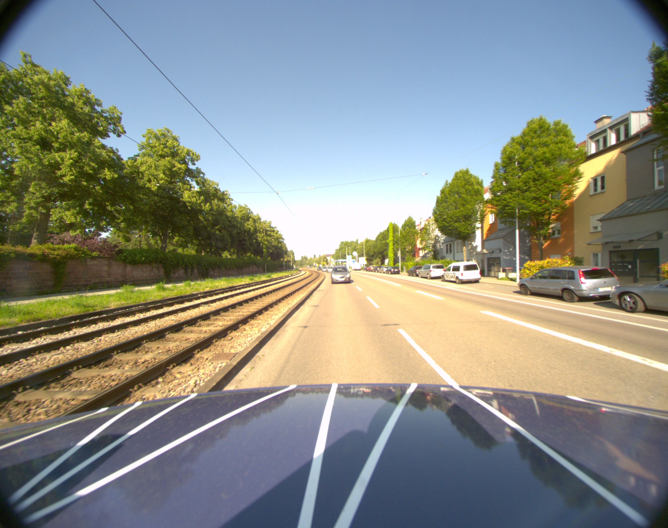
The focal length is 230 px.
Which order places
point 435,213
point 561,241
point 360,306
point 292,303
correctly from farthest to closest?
point 435,213 > point 561,241 > point 292,303 > point 360,306

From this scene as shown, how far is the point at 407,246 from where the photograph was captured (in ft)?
151

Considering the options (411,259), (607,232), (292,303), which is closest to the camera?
(292,303)

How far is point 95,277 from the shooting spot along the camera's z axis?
49.2 ft

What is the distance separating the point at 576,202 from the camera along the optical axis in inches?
708

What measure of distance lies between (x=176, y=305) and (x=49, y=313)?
12.0 ft

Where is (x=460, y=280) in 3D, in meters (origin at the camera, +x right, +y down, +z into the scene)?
(10.57, 1.13, 19.84)

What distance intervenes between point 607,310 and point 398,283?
38.6 feet

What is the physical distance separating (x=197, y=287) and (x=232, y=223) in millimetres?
26868

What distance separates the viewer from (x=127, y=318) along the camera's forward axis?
8.05 meters

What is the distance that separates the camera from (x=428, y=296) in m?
11.8

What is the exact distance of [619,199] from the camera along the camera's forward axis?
15.2 m

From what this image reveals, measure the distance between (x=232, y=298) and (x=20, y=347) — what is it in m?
7.48

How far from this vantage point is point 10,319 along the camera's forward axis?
20.9ft

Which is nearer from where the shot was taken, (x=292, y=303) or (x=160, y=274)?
(x=292, y=303)

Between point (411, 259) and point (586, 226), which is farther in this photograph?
point (411, 259)

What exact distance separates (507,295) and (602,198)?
10.8 m

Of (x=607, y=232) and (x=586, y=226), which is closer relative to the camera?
(x=607, y=232)

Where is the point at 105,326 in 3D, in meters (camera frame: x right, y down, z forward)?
(-7.06, 1.85, 7.21)

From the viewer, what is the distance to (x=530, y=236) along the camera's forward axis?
2235cm

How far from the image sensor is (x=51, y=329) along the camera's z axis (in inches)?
258

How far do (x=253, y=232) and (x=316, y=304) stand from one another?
47600mm

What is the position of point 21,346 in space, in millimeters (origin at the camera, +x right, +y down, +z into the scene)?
(-7174, 1817, 5358)
